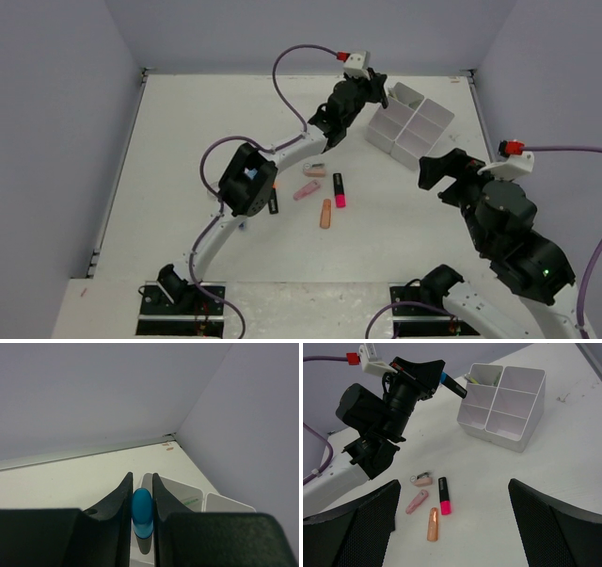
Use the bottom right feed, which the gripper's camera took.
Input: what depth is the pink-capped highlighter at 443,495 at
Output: That's 49.9 cm.
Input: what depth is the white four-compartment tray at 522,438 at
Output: That's 41.9 cm.
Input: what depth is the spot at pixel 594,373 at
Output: That's 47.6 cm.
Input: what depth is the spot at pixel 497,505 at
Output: That's 44.4 cm.
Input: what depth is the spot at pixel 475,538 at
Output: That's 43.3 cm.
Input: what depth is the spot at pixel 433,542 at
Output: That's 47.2 cm.
